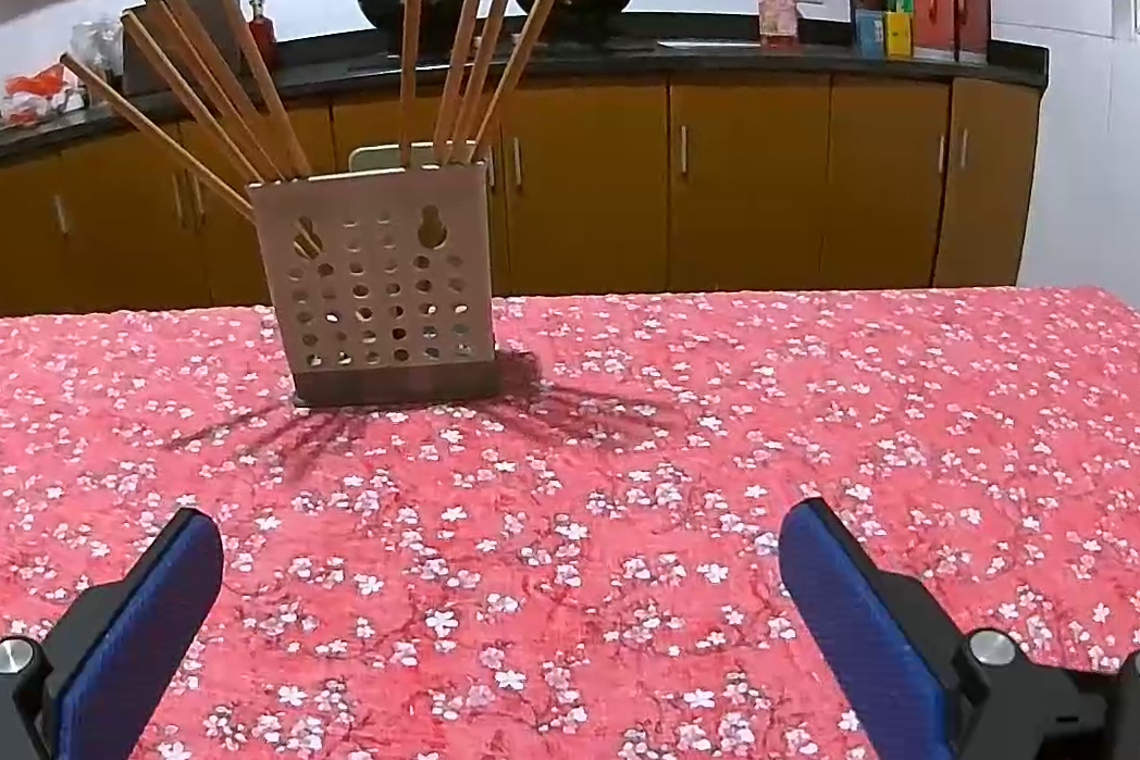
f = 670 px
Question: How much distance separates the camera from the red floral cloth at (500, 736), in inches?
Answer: 7.8

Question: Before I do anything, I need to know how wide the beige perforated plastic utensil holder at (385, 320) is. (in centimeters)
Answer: 12.9

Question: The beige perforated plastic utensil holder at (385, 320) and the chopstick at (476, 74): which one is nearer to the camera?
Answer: chopstick

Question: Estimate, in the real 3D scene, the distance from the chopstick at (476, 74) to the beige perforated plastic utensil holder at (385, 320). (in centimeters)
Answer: 15.1

